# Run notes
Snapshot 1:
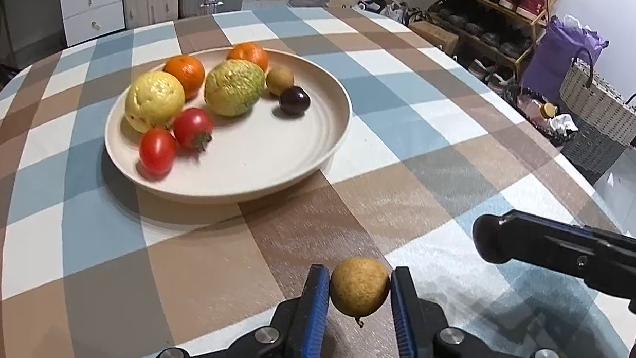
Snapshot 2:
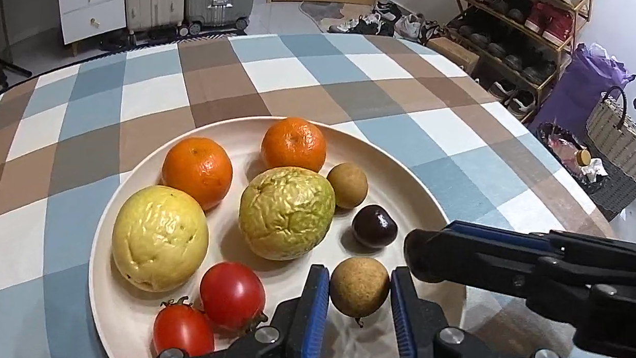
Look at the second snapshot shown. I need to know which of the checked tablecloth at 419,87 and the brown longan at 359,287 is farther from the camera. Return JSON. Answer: {"result": "checked tablecloth"}
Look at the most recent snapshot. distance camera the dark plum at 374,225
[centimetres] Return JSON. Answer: {"result_cm": 18}
